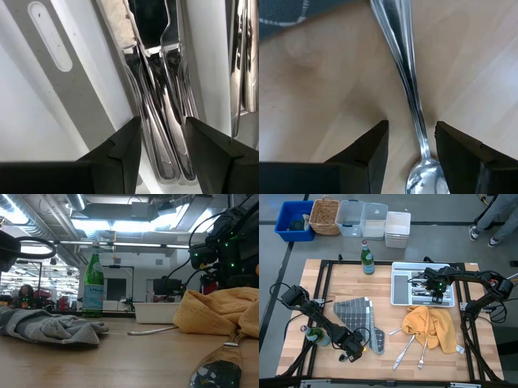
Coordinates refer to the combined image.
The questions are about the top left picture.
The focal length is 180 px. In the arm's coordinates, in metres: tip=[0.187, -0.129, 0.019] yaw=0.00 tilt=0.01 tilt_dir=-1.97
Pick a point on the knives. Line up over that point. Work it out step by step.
Knives: pixel (161, 97)
Spot straight below the gripper: (163, 121)
Error right in the picture: about -0.002 m
Error up in the picture: about 0.017 m
Picture right, in the arm's axes = (cos(yaw), sin(yaw)) = (cos(0.00), sin(0.00)) = (1.000, 0.000)
Picture up, in the arm's axes = (-sin(yaw), cos(yaw)) = (0.000, 1.000)
Move = error right * picture right + error up * picture up = -0.002 * (1.000, 0.000) + 0.017 * (0.000, 1.000) = (-0.002, 0.017) m
Target = tip + move = (0.187, -0.129) + (-0.002, 0.017) = (0.185, -0.112) m
Distance to move = sqrt((-0.002)^2 + 0.017^2) = 0.017 m
Lined up before moving (within 0.02 m)? 0.017 < 0.02, so yes
